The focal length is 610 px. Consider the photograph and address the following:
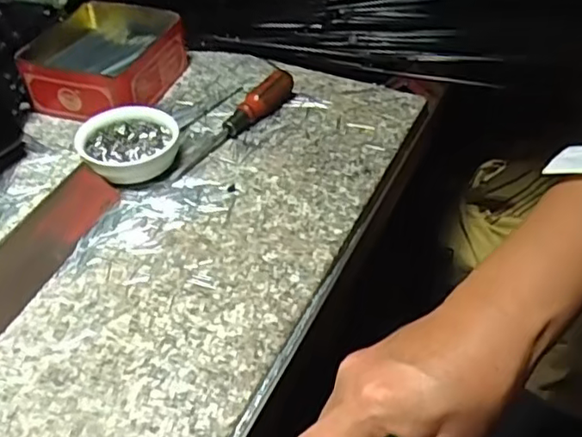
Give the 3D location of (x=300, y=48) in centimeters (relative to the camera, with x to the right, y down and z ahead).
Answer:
(0.9, -16.1, 58.2)

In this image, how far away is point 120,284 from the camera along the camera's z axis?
14.97 inches

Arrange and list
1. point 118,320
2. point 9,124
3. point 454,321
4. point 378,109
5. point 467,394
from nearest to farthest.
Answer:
point 467,394 → point 454,321 → point 118,320 → point 9,124 → point 378,109

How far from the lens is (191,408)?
0.317 meters

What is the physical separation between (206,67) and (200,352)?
328 mm

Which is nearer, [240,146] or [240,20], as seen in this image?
[240,146]

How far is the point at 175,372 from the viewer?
333mm

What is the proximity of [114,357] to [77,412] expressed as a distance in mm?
36

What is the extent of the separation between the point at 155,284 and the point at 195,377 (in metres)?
0.075

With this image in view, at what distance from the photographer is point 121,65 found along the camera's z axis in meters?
0.539

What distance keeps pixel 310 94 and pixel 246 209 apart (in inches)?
6.41

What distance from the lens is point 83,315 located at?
363mm

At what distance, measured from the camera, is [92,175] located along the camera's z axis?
0.434 meters

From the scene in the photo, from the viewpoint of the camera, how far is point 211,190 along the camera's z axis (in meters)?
0.448

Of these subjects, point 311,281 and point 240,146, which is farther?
point 240,146

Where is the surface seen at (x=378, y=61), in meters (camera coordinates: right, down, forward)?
(0.081, -0.146, 0.571)

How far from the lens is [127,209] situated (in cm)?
43.0

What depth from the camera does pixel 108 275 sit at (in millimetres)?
386

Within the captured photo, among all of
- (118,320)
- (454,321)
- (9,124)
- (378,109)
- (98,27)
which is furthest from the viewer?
(98,27)

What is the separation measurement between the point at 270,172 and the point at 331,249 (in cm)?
9.2

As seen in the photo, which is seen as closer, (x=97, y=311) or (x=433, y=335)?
(x=433, y=335)

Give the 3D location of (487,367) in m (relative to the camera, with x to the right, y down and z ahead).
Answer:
(0.088, 0.067, 0.273)

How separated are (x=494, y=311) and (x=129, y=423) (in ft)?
0.624
